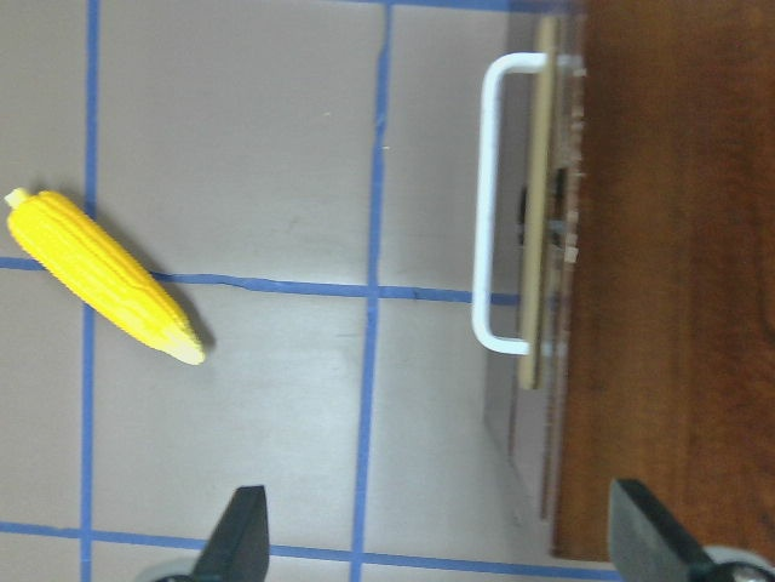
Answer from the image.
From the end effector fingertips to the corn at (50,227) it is 0.404 m.
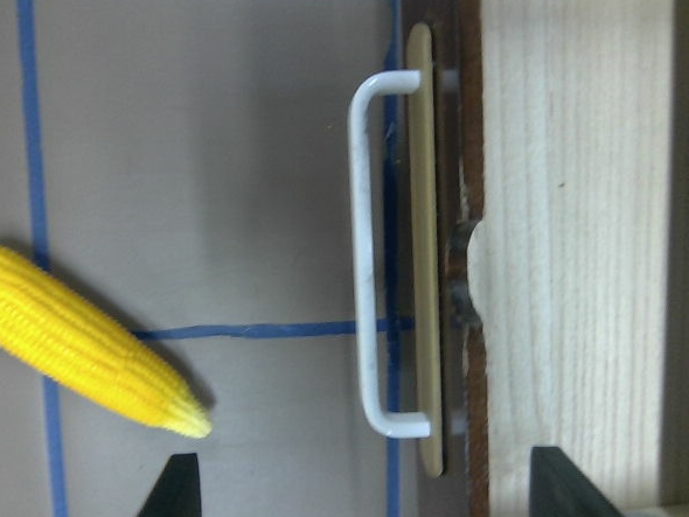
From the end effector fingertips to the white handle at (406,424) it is 0.098 m.
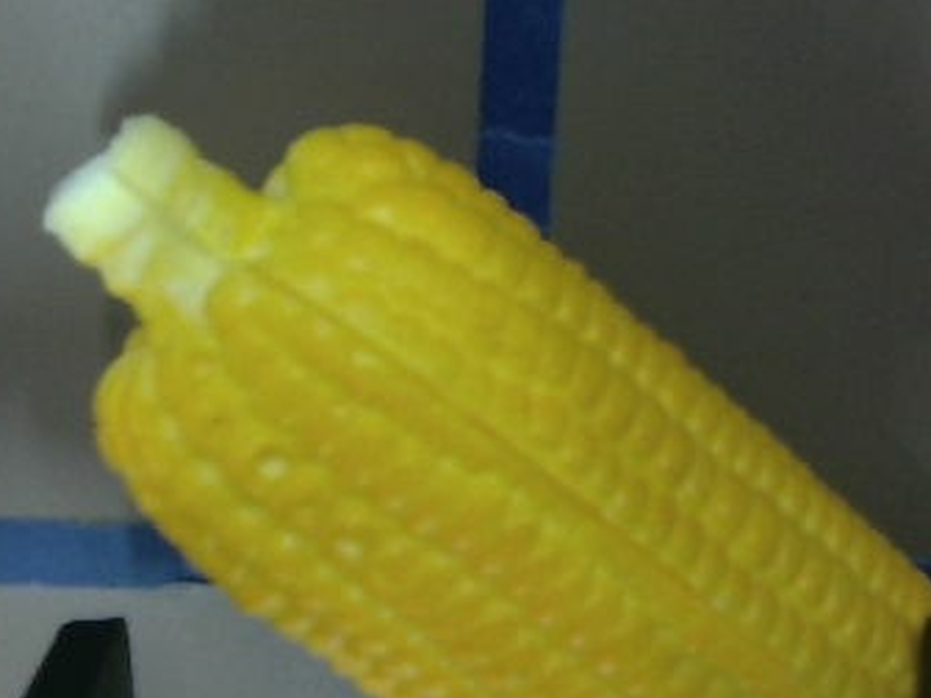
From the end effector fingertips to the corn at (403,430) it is 0.047 m.
